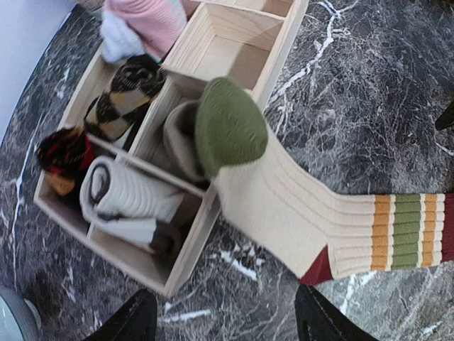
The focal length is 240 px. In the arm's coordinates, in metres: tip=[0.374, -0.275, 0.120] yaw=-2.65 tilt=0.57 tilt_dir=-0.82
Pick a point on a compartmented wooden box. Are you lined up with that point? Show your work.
Compartmented wooden box: pixel (237, 39)
Spot straight below the gripper: (247, 250)
Gap right in the image: about -0.001 m
Gap up in the image: about 0.201 m
Image right, in the arm's axes = (cos(yaw), sin(yaw)) = (cos(-2.65), sin(-2.65)) = (-0.882, -0.472)
Image up, in the arm's axes = (-sin(yaw), cos(yaw)) = (0.472, -0.882)
Move = gap right * image right + gap up * image up = -0.001 * (-0.882, -0.472) + 0.201 * (0.472, -0.882) = (0.096, -0.177) m
Target = tip + move = (0.374, -0.275) + (0.096, -0.177) = (0.470, -0.452) m
Distance to move = sqrt(0.096^2 + (-0.177)^2) = 0.201 m
Lined up (within 0.02 m)? 0.201 >= 0.02, so no
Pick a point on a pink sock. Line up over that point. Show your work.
Pink sock: pixel (158, 20)
Spot straight below the gripper: (247, 250)
Gap right in the image: about -0.053 m
Gap up in the image: about 0.175 m
Image right, in the arm's axes = (cos(yaw), sin(yaw)) = (cos(-2.65), sin(-2.65)) = (-0.882, -0.472)
Image up, in the arm's axes = (-sin(yaw), cos(yaw)) = (0.472, -0.882)
Move = gap right * image right + gap up * image up = -0.053 * (-0.882, -0.472) + 0.175 * (0.472, -0.882) = (0.129, -0.129) m
Target = tip + move = (0.374, -0.275) + (0.129, -0.129) = (0.503, -0.404) m
Distance to move = sqrt(0.129^2 + (-0.129)^2) = 0.182 m
Already lined up (within 0.02 m)? 0.182 >= 0.02, so no
